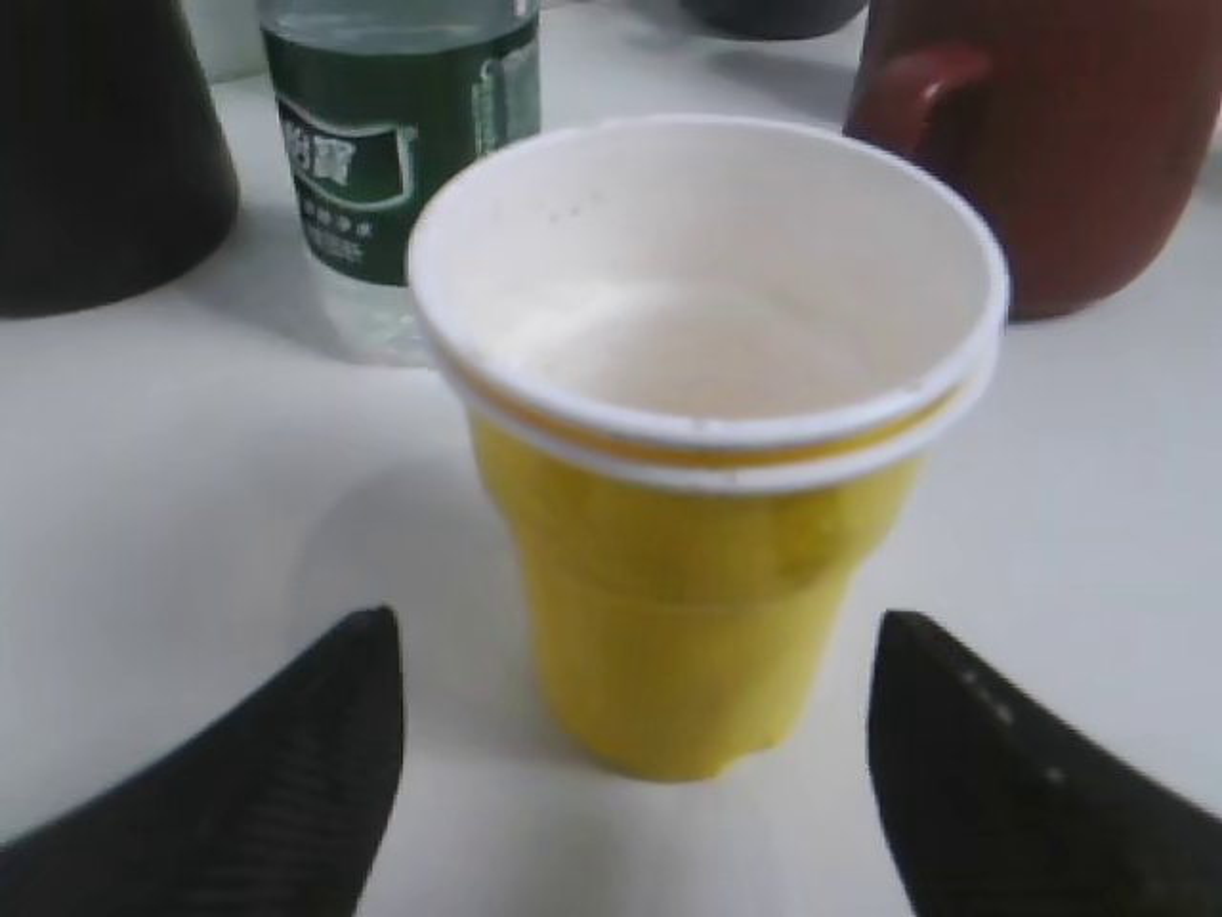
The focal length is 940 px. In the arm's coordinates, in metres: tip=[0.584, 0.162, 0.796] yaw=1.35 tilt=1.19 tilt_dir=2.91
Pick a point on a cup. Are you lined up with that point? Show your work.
Cup: pixel (631, 652)
Where the gripper would land if lowered vertically: (632, 703)
Gap right in the image ~ -0.001 m
Gap up in the image ~ 0.007 m
Image right, in the arm's axes = (cos(yaw), sin(yaw)) = (cos(1.35), sin(1.35)) = (0.219, 0.976)
Image up, in the arm's axes = (-sin(yaw), cos(yaw)) = (-0.976, 0.219)
Move = gap right * image right + gap up * image up = -0.001 * (0.219, 0.976) + 0.007 * (-0.976, 0.219) = (-0.007, 0.001) m
Goal = tip + move = (0.584, 0.162) + (-0.007, 0.001) = (0.577, 0.163) m
Distance to move = sqrt((-0.007)**2 + 0.001**2) = 0.007 m
Lined up (within 0.02 m)? 0.007 < 0.02, so yes
